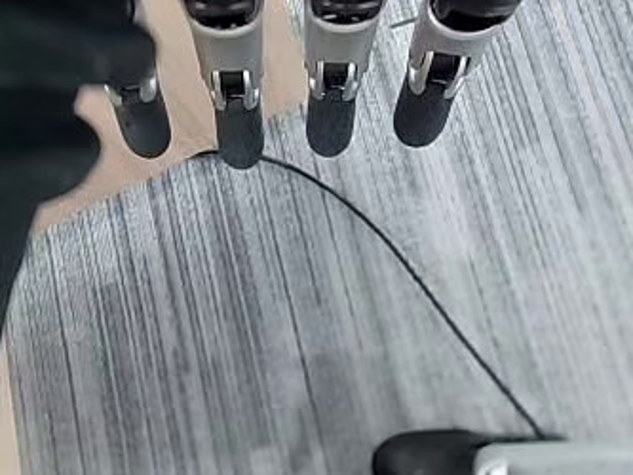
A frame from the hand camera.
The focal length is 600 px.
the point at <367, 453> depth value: 60.7 cm
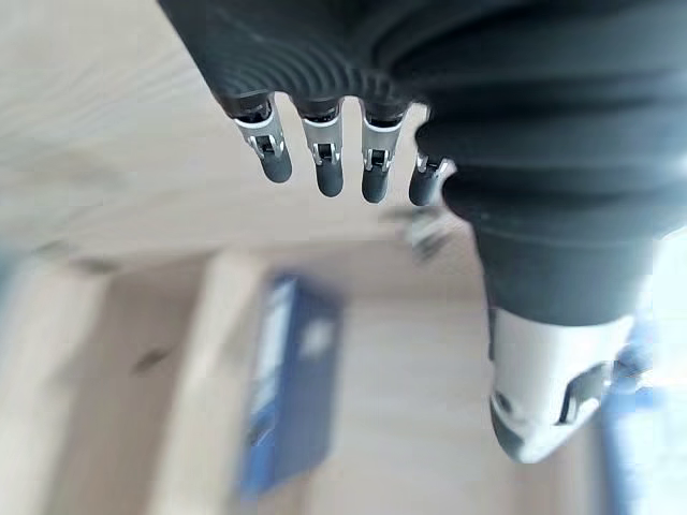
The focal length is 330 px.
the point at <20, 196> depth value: 34.7 cm
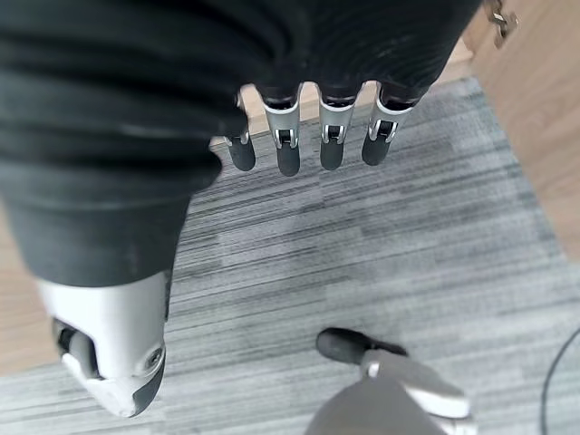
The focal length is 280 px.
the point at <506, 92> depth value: 47.1 cm
